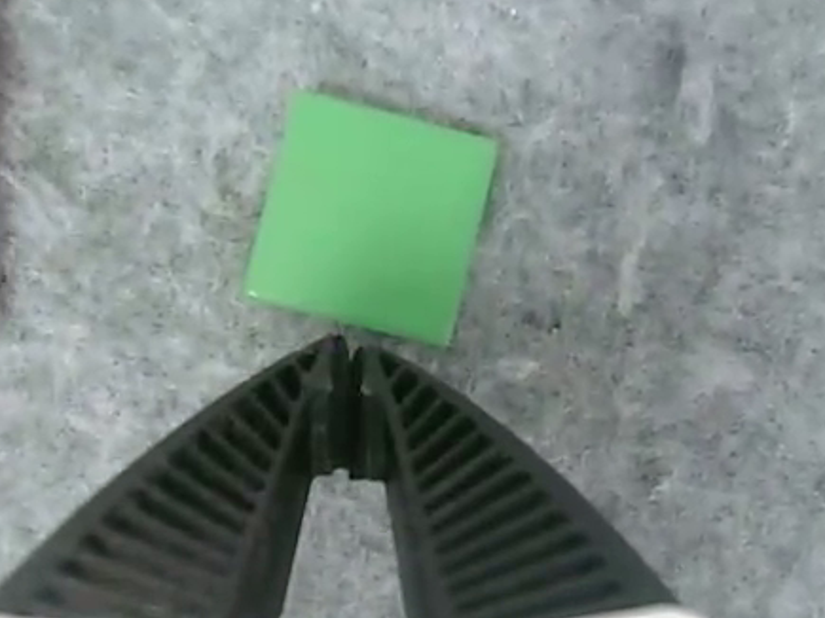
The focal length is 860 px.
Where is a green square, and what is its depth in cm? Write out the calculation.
Pixel: (376, 201)
Endpoints: (344, 323), (399, 114)
Apparent span = sqrt((399 - 344)**2 + (323 - 114)**2) = 216 px
Physical span ~ 3.6 cm
Depth = focal length * physical span / apparent span = 860 * 3.6 / 216 = 14.3 cm
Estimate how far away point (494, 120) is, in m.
0.151
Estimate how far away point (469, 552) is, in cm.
9.0
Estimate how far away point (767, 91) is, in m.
0.158
